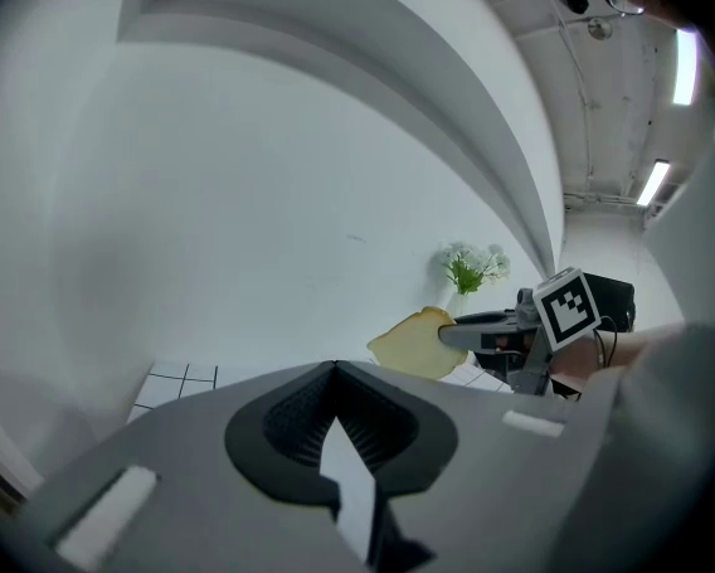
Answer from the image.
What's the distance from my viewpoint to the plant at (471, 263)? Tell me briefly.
It's about 47.3 cm away.
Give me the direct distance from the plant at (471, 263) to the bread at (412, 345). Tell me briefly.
It's about 32.8 cm.
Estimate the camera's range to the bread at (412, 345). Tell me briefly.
It's about 28.1 cm away.
